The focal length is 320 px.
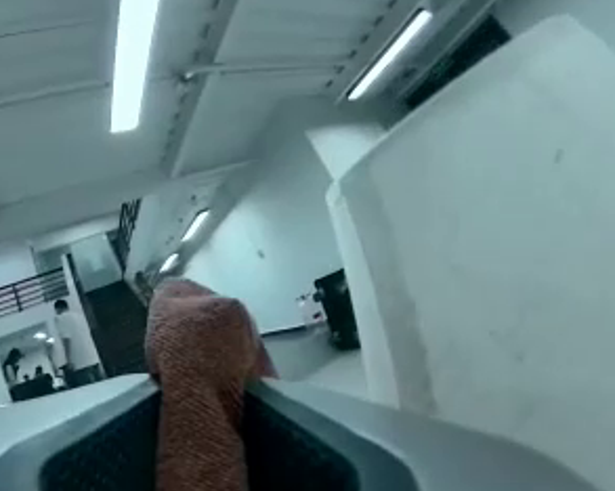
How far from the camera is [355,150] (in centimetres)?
367.8

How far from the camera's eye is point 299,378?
3.46m

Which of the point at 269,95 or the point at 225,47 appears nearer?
the point at 225,47

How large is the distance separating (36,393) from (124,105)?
2.00 metres

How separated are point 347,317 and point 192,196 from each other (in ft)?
8.71

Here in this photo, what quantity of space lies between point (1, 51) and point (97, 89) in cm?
77.0

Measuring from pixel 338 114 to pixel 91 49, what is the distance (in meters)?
2.90

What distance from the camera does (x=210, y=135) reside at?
3220 millimetres

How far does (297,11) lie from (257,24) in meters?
0.38

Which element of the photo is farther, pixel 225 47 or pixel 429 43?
pixel 429 43

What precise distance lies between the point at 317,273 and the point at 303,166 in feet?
4.16

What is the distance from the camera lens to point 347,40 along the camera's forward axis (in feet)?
9.98

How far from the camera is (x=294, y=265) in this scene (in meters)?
4.14

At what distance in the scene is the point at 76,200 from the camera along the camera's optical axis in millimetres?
2612

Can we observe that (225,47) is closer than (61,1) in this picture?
No

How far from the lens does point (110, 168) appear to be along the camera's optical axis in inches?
107.73

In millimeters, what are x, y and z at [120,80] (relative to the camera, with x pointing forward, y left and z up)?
(1415, 989, 936)

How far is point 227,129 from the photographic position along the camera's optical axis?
3.31 m

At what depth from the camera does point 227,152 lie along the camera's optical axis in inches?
148.85

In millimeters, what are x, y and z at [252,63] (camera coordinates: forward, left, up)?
(2557, 406, 1611)

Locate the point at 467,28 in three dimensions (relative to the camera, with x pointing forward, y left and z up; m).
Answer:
(3.456, -2.108, 2.523)

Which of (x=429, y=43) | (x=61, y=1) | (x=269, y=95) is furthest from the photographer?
(x=429, y=43)

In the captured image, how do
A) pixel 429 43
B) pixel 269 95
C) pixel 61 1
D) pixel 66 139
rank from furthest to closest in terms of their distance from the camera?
pixel 429 43 → pixel 269 95 → pixel 66 139 → pixel 61 1
